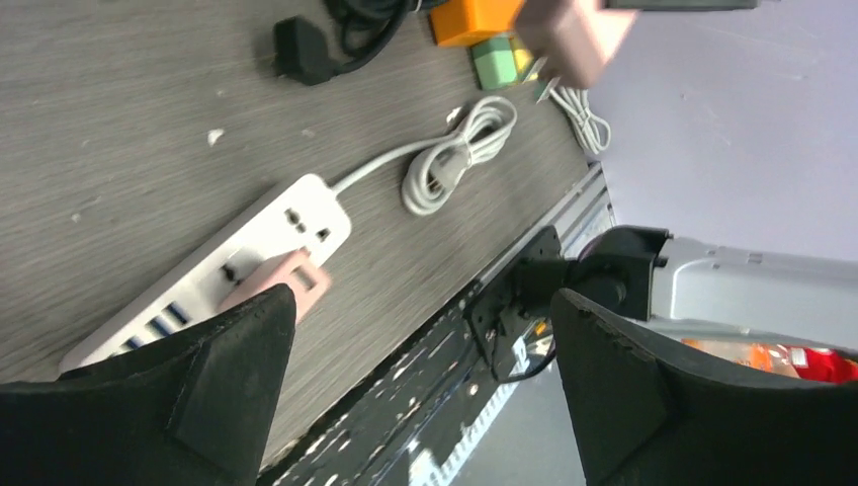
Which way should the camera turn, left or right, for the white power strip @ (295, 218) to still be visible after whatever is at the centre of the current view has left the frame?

Left.

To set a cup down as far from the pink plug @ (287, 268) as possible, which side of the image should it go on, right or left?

Right.

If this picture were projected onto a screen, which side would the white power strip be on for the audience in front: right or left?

Left.

